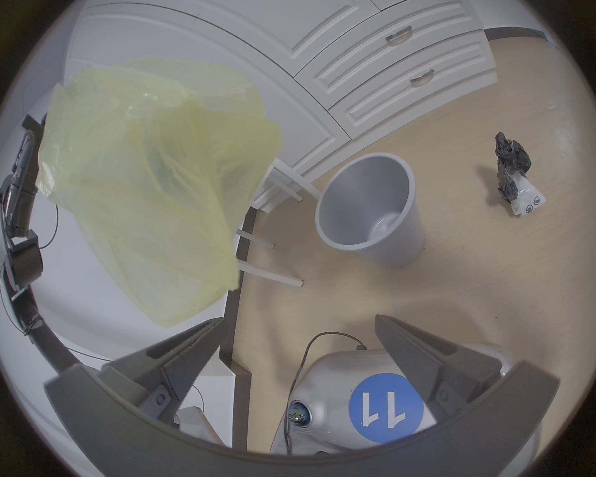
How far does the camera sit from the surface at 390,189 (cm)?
37.4
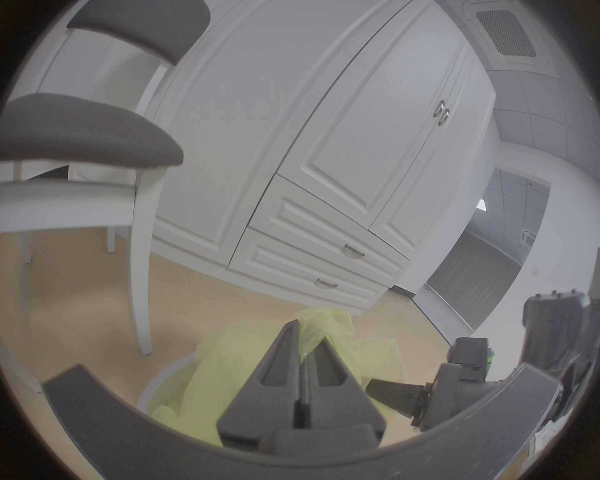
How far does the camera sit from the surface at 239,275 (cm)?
58.2
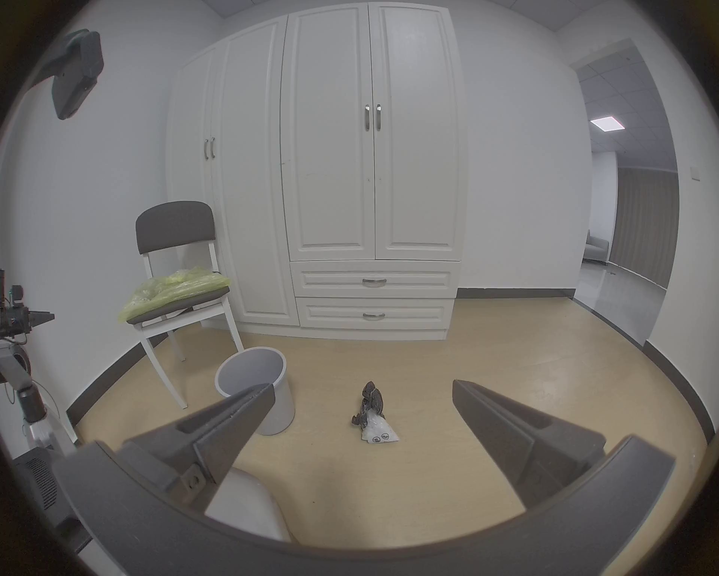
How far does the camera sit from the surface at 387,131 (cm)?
64.2
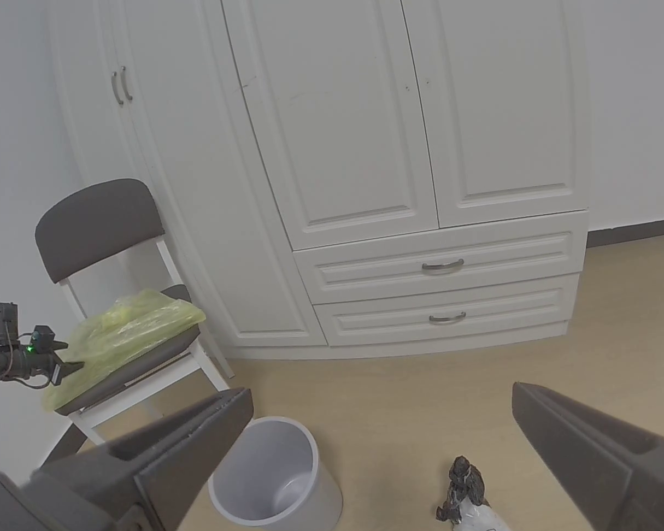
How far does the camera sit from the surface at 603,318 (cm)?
70.7
